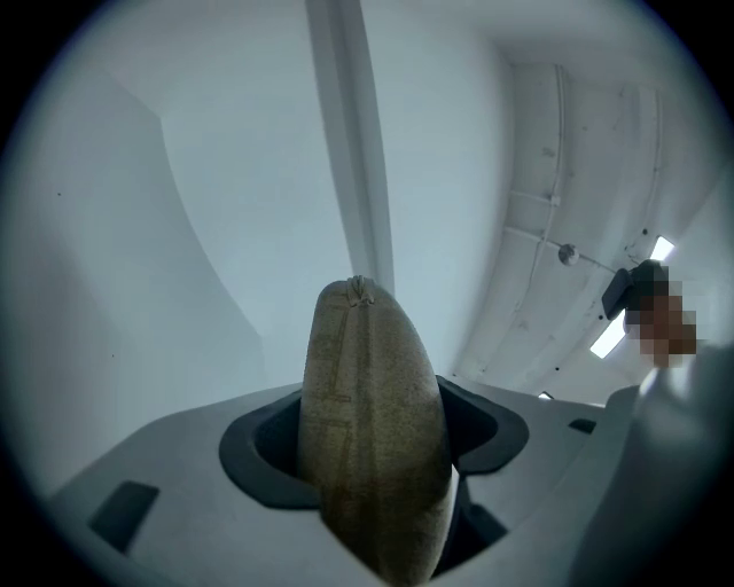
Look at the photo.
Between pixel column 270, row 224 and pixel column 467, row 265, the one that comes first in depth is pixel column 270, row 224.
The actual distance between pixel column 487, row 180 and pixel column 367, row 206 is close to 92.1 cm.
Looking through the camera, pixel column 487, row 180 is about 94.6 cm away.
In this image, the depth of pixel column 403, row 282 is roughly 96.8 cm.
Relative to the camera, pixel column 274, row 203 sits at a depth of 56.7 cm.
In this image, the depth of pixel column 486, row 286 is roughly 187.4 cm.
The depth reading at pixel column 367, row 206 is 78.1 cm.
